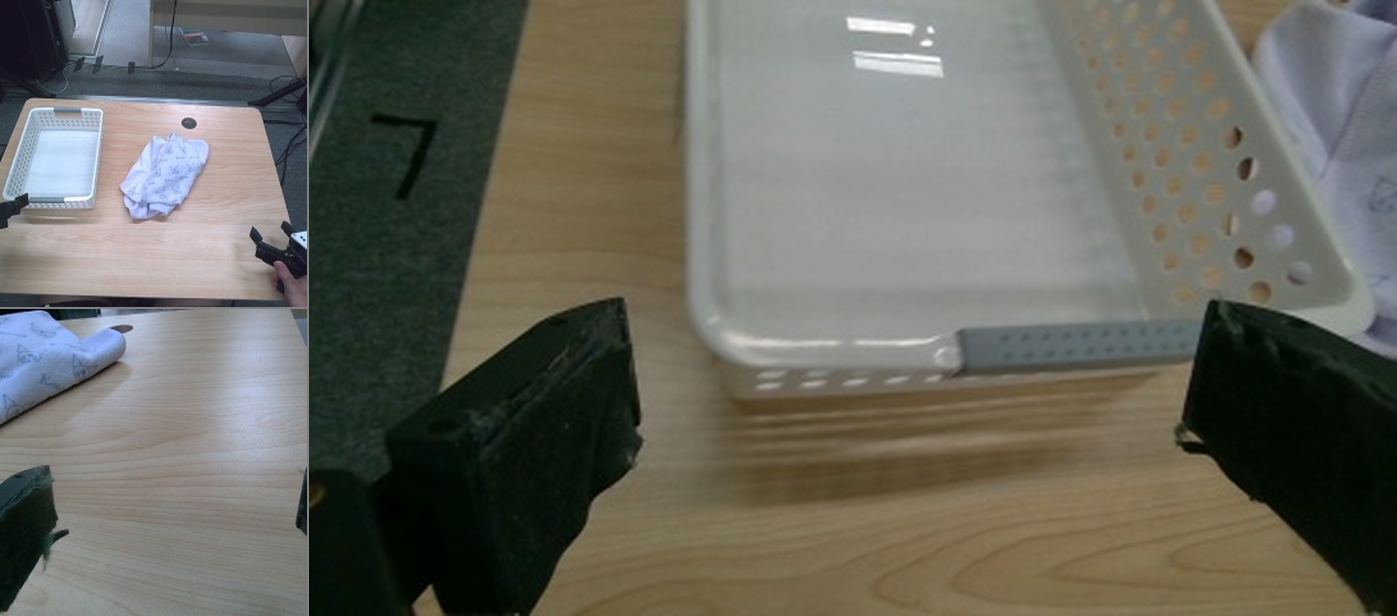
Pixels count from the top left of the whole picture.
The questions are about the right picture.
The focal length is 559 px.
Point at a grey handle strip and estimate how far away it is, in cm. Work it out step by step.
Location: (1080, 347)
Edges: (1077, 323), (1079, 366)
Size in pixels = √((1079 − 1077)² + (366 − 323)²) = 43 px
Physical size ≈ 1.2 cm
Distance = focal length × physical size / size in pixels = 559 × 1.2 / 43 = 15.6 cm
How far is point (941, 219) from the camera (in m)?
0.255
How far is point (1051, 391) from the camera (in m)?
0.229
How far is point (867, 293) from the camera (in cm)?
23.2
